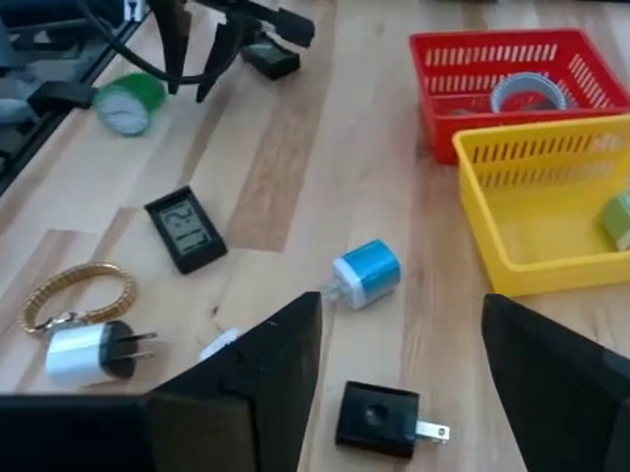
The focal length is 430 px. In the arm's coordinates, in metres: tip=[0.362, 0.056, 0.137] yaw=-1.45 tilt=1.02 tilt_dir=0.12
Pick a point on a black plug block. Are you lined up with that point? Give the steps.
Black plug block: at (382, 420)
Going straight down, the gripper lands at: (383, 428)
Gap right in the picture ≈ -0.001 m
Gap up in the picture ≈ 0.004 m
Picture right, in the arm's axes = (cos(yaw), sin(yaw)) = (cos(-1.45), sin(-1.45)) = (0.121, -0.993)
Picture up, in the arm's axes = (-sin(yaw), cos(yaw)) = (0.993, 0.121)
Move = gap right * picture right + gap up * picture up = -0.001 * (0.121, -0.993) + 0.004 * (0.993, 0.121) = (0.004, 0.001) m
Target = tip + move = (0.362, 0.056) + (0.004, 0.001) = (0.366, 0.057) m
Distance to move = sqrt(0.004^2 + 0.001^2) = 0.004 m
Lined up (within 0.02 m)? 0.004 < 0.02, so yes
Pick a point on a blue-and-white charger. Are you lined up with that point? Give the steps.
Blue-and-white charger: at (368, 273)
Going straight down, the gripper lands at: (383, 428)
Gap right in the picture ≈ -0.007 m
Gap up in the picture ≈ 0.089 m
Picture right, in the arm's axes = (cos(yaw), sin(yaw)) = (cos(-1.45), sin(-1.45)) = (0.121, -0.993)
Picture up, in the arm's axes = (-sin(yaw), cos(yaw)) = (0.993, 0.121)
Move = gap right * picture right + gap up * picture up = -0.007 * (0.121, -0.993) + 0.089 * (0.993, 0.121) = (0.088, 0.018) m
Target = tip + move = (0.362, 0.056) + (0.088, 0.018) = (0.450, 0.074) m
Distance to move = sqrt(0.088^2 + 0.018^2) = 0.090 m
Lined up (within 0.02 m)? 0.090 >= 0.02, so no
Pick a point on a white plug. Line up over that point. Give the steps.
White plug: at (87, 353)
Going straight down, the gripper lands at: (383, 428)
Gap right in the picture ≈ -0.160 m
Gap up in the picture ≈ 0.038 m
Picture right, in the arm's axes = (cos(yaw), sin(yaw)) = (cos(-1.45), sin(-1.45)) = (0.121, -0.993)
Picture up, in the arm's axes = (-sin(yaw), cos(yaw)) = (0.993, 0.121)
Move = gap right * picture right + gap up * picture up = -0.160 * (0.121, -0.993) + 0.038 * (0.993, 0.121) = (0.018, 0.163) m
Target = tip + move = (0.362, 0.056) + (0.018, 0.163) = (0.380, 0.219) m
Distance to move = sqrt(0.018^2 + 0.163^2) = 0.164 m
Lined up to begin with (within 0.02 m)? 0.164 >= 0.02, so no
